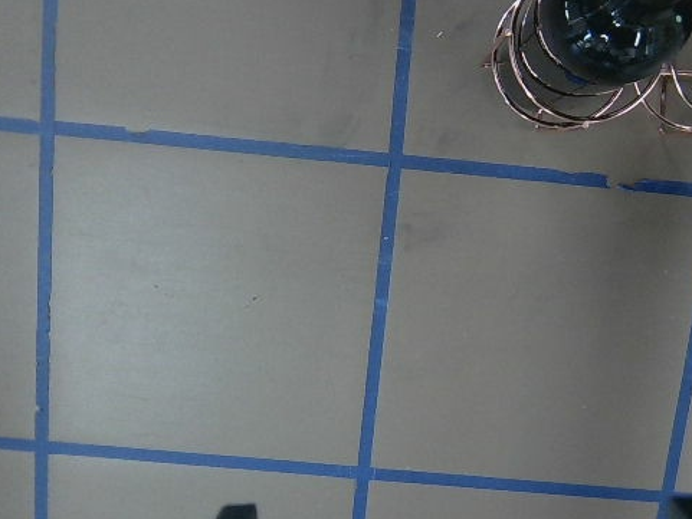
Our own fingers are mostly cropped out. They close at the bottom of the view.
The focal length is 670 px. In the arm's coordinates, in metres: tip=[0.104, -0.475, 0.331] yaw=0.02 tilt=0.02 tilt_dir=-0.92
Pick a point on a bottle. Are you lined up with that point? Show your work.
Bottle: pixel (616, 0)
Going straight down, the gripper lands at: (419, 299)
Gap right in the image ~ 0.080 m
Gap up in the image ~ 0.157 m
Image right, in the arm's axes = (cos(yaw), sin(yaw)) = (cos(0.02), sin(0.02)) = (1.000, 0.020)
Image up, in the arm's axes = (-sin(yaw), cos(yaw)) = (-0.020, 1.000)
Move = gap right * image right + gap up * image up = 0.080 * (1.000, 0.020) + 0.157 * (-0.020, 1.000) = (0.077, 0.159) m
Goal = tip + move = (0.104, -0.475) + (0.077, 0.159) = (0.181, -0.316) m
Distance to move = sqrt(0.077**2 + 0.159**2) = 0.177 m
Lined up (within 0.02 m)? 0.177 >= 0.02, so no
